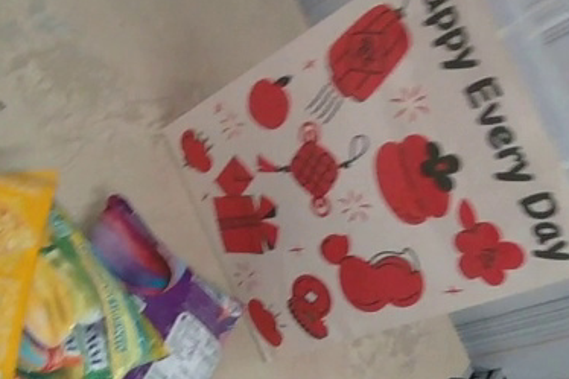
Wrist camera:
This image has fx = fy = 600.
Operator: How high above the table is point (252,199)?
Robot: 6.1 cm
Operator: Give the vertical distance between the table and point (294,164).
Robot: 10.9 cm
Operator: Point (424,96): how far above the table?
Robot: 21.3 cm
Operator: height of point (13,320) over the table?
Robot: 5.6 cm
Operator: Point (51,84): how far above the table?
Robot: 0.0 cm
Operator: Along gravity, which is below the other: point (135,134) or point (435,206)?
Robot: Point (135,134)
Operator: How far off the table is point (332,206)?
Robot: 12.2 cm
